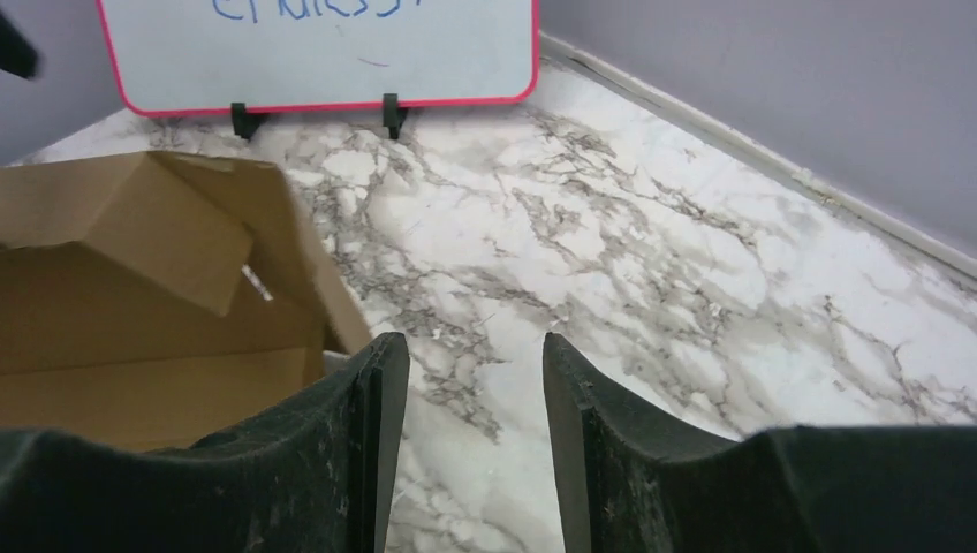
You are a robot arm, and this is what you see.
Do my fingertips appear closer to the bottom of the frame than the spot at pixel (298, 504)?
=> no
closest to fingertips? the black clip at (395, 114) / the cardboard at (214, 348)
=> the cardboard
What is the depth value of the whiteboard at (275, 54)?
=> around 47.2 centimeters
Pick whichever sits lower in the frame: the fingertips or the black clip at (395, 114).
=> the fingertips
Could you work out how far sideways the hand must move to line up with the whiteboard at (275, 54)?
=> 19.9 centimeters to the left
